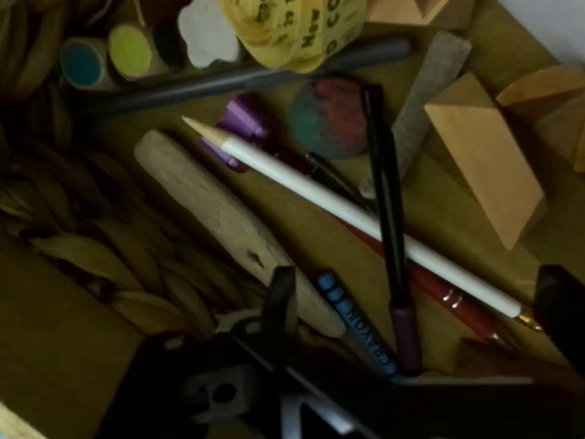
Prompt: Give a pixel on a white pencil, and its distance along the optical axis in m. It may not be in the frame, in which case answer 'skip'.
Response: (325, 200), 0.187 metres

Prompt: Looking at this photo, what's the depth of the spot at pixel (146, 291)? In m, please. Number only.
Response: 0.175

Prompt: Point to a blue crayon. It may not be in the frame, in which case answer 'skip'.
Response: (361, 326)

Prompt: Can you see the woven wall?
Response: Yep.

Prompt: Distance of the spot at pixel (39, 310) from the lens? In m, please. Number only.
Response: 0.147

